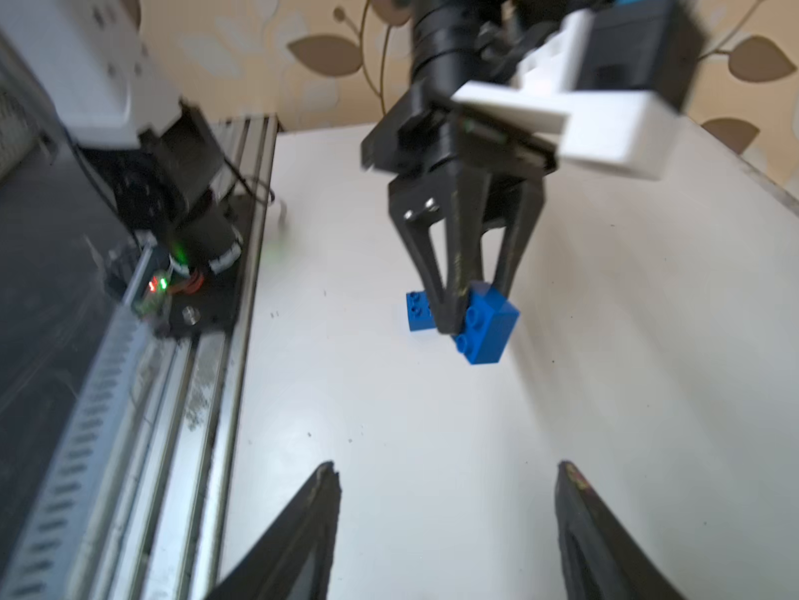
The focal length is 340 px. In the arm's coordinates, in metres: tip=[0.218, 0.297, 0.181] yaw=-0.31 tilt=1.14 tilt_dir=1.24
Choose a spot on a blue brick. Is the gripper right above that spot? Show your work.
Blue brick: pixel (490, 315)
Where the gripper would land: (436, 542)
Offset right in the picture ≈ 0.022 m
Offset up in the picture ≈ 0.073 m
Picture right, in the arm's axes = (cos(yaw), sin(yaw)) = (cos(-0.31), sin(-0.31)) = (0.952, -0.305)
Picture up, in the arm's axes = (-sin(yaw), cos(yaw)) = (0.305, 0.952)
Move = offset right × picture right + offset up × picture up = 0.022 × (0.952, -0.305) + 0.073 × (0.305, 0.952) = (0.043, 0.063) m
Goal = tip + move = (0.218, 0.297) + (0.043, 0.063) = (0.261, 0.360) m
Distance to move = √(0.043² + 0.063²) = 0.076 m
Lined up (within 0.02 m)? 0.076 ≥ 0.02, so no
